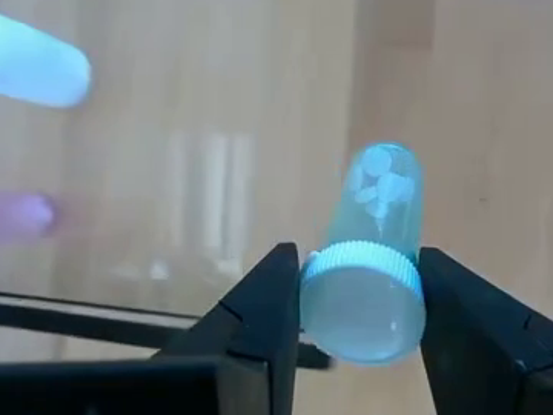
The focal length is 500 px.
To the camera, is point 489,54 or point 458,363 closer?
point 458,363

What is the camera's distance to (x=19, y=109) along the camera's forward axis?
10.77 inches

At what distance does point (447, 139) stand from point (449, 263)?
0.963 feet

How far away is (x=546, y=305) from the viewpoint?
349mm

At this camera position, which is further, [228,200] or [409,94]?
[409,94]

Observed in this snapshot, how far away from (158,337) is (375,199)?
134 millimetres

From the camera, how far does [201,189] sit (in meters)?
0.251

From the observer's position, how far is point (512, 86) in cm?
35.1

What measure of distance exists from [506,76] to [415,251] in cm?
30.3

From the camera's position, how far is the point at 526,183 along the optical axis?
0.350 m

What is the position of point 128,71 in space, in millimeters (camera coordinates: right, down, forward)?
(-75, -70, 259)

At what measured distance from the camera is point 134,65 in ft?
0.848

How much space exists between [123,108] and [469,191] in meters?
0.246

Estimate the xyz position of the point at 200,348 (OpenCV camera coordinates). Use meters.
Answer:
(-0.009, 0.018, 0.065)

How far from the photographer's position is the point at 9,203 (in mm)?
244

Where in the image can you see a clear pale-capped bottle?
(366,275)

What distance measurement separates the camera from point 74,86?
251 mm

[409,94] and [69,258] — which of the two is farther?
[409,94]
